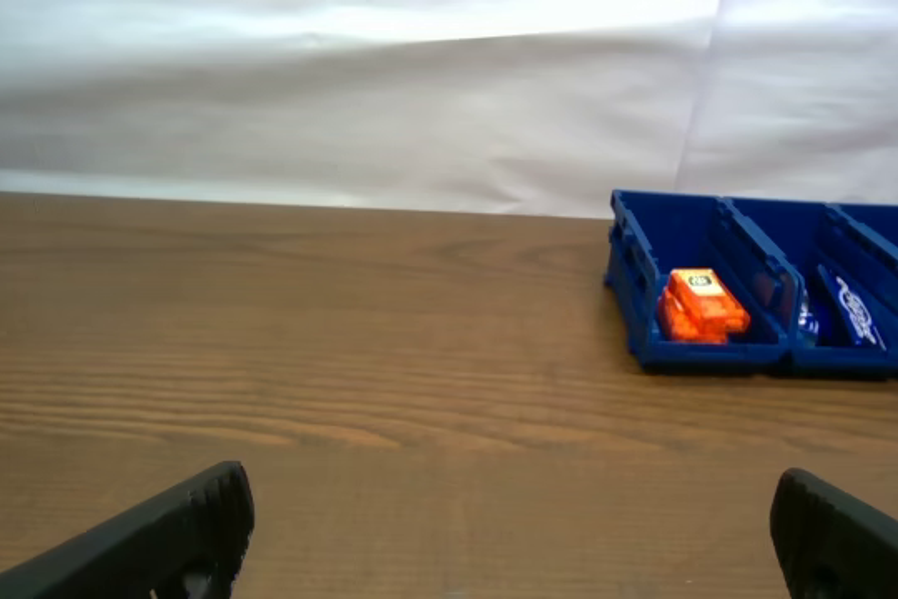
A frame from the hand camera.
lateral move to align with the orange box at pixel (717, 315) (centimetres; positive means right): 13.5
the orange box at pixel (717, 315) depth along approach from the fingertips (centimetres): 27.1
